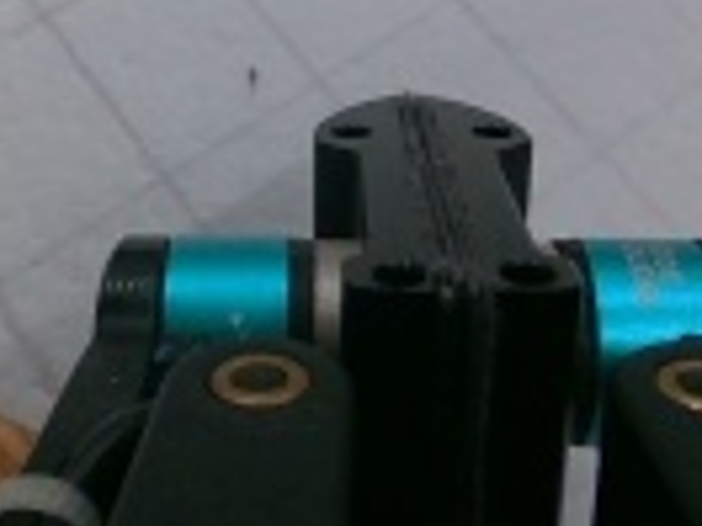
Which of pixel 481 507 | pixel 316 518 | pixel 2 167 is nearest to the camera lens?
pixel 316 518

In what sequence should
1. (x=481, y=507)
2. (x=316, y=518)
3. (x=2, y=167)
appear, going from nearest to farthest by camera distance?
(x=316, y=518)
(x=481, y=507)
(x=2, y=167)

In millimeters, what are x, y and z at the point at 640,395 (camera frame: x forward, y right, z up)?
(70, 17, -8)

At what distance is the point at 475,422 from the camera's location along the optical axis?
0.078 metres

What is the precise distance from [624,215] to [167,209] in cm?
4.7

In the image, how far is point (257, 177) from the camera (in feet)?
0.385

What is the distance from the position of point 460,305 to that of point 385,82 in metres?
0.052

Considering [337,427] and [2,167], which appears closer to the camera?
[337,427]

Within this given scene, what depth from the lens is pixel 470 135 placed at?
95 millimetres

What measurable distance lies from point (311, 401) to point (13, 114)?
0.205 feet

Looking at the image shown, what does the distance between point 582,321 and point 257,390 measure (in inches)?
0.93

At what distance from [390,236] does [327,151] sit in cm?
1.5

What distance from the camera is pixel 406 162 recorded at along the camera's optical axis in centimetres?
9.1

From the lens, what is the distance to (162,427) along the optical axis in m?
0.066

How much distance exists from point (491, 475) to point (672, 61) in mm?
67

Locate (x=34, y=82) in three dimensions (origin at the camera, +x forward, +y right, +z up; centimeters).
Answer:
(11.8, -3.3, 1.9)

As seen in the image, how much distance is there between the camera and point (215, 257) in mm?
84

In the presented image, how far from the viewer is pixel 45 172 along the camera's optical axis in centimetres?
11.5

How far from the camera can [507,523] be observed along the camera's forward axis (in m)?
0.080

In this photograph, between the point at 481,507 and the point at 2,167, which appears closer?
the point at 481,507

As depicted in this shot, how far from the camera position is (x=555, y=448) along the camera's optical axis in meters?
0.079

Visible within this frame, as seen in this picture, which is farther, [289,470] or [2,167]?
[2,167]

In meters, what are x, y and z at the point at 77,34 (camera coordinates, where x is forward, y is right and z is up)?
(0.121, -0.030, 0.025)
